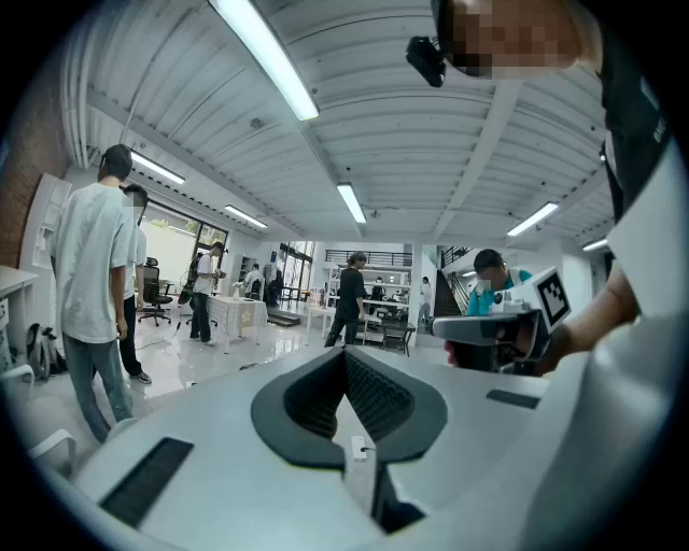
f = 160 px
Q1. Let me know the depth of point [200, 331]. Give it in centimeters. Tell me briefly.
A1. The z-distance from the camera to point [200, 331] is 191.2 centimeters.

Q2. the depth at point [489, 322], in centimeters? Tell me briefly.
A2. The camera is separated from point [489, 322] by 12.6 centimeters.

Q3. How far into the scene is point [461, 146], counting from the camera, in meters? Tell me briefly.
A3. Point [461, 146] is at a depth of 1.309 meters.

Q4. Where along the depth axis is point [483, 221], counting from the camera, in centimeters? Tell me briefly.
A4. The depth of point [483, 221] is 271.1 centimeters.

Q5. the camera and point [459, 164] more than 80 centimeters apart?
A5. Yes.

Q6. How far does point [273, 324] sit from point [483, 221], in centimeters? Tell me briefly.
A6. Point [273, 324] lies at a distance from point [483, 221] of about 553.0 centimeters.

